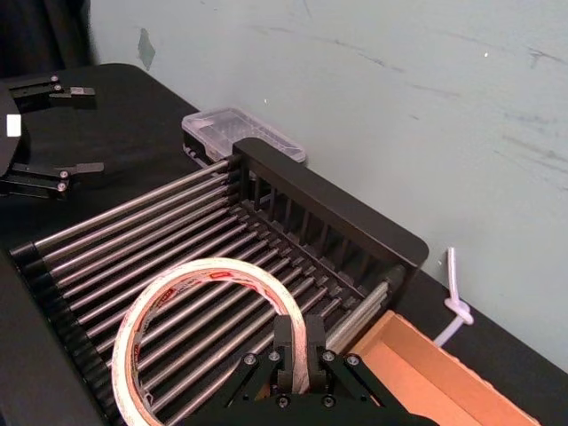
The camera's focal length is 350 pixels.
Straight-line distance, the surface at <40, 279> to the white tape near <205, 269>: 16.2 cm.
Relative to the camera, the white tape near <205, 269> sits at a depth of 19.0 cm.
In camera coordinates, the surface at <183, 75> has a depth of 59.5 cm.
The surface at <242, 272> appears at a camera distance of 19.0 cm.
